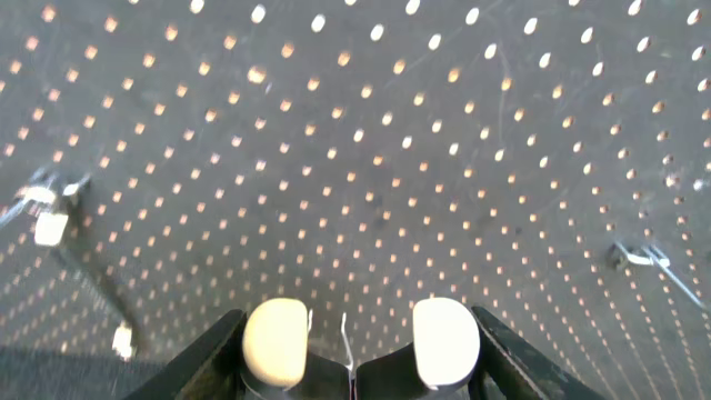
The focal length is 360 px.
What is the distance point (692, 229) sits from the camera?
0.732 feet

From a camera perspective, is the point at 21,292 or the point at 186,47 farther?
the point at 21,292

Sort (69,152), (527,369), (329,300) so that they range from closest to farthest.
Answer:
(527,369) < (69,152) < (329,300)

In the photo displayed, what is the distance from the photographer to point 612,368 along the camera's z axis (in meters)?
0.334

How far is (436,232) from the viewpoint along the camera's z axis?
23.2 centimetres

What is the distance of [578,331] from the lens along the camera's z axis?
29.8 centimetres

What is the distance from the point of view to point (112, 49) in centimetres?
16.3

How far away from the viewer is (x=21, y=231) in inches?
9.63

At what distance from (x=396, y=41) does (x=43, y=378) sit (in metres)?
0.424

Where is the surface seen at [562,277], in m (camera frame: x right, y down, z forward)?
(0.153, 0.054, 0.255)

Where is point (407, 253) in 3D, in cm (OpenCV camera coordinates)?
(4.0, 3.6, 24.6)

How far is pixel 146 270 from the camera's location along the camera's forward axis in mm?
268

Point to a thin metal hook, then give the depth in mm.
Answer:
(347, 345), 327 mm

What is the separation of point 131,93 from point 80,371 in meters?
0.312

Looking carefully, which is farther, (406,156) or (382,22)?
(406,156)

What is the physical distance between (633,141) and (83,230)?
33.7 centimetres

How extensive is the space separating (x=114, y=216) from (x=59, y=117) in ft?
0.231

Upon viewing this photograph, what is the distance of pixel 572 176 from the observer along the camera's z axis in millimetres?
201
